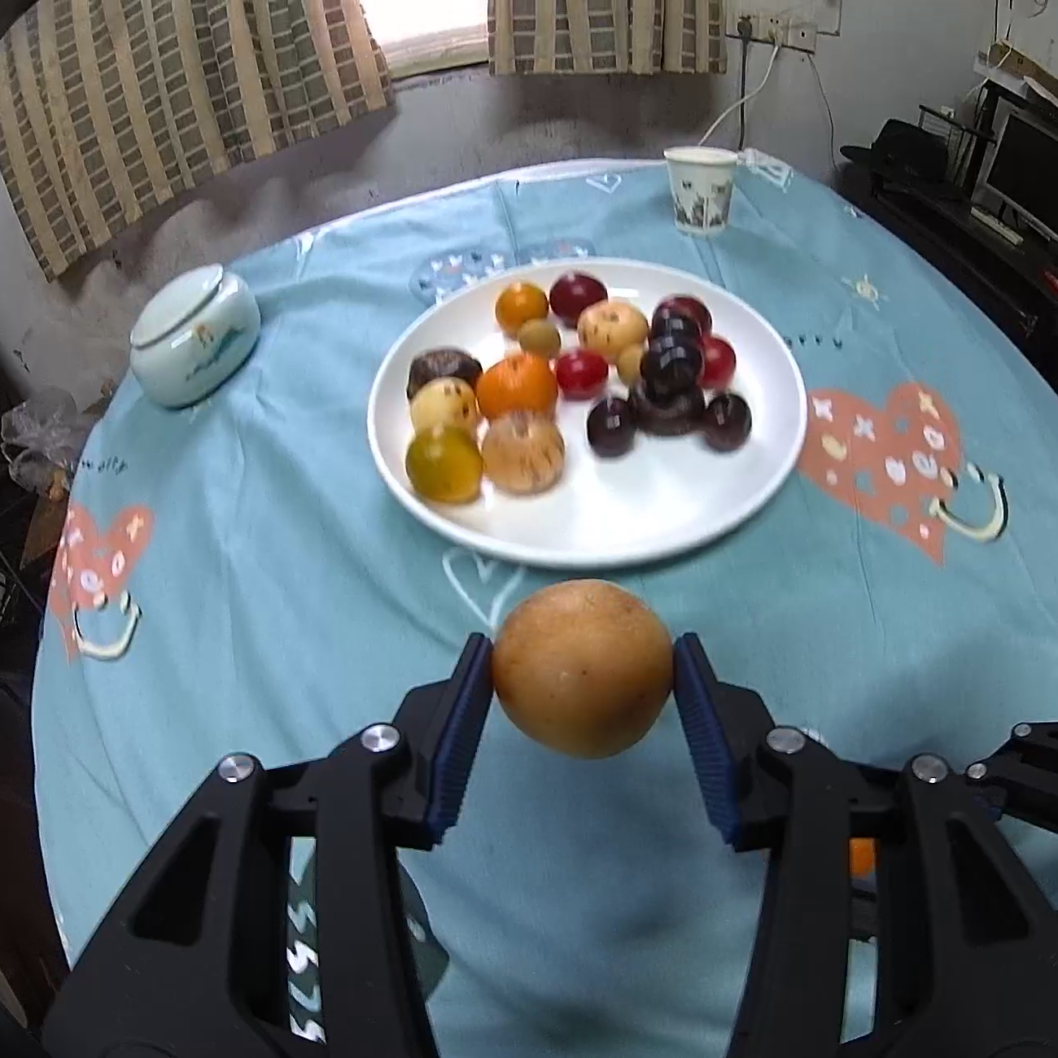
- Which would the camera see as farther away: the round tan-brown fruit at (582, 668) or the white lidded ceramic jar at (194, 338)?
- the white lidded ceramic jar
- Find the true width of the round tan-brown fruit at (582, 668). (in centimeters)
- approximately 4.4 cm
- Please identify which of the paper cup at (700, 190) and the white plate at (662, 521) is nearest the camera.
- the white plate
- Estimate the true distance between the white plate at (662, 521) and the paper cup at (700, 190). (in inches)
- approximately 13.4 in
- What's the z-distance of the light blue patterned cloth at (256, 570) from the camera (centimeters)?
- approximately 24.6 cm
